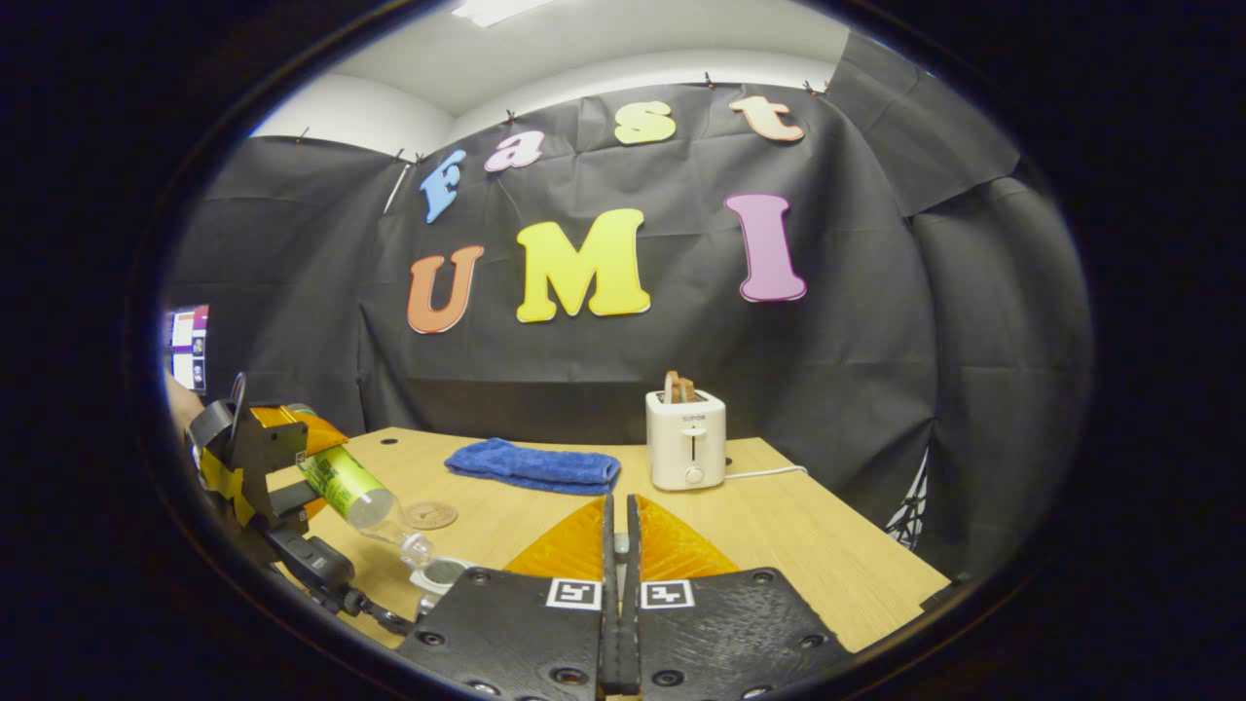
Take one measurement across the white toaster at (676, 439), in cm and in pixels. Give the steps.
Actual size ≈ 12.8 cm
Endpoints: (646, 441), (724, 438)
Size in pixels = √((724 − 646)² + (441 − 438)²) = 78 px
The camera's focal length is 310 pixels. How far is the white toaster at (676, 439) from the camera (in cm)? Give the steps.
Distance from the camera = focal length × actual size ÷ size in pixels = 310 × 12.8 ÷ 78 = 50.9 cm
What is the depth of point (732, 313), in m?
0.672
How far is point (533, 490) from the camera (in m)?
0.499
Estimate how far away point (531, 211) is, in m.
0.828
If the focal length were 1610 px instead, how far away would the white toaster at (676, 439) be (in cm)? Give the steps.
Distance from the camera = focal length × actual size ÷ size in pixels = 1610 × 12.8 ÷ 78 = 264.2 cm
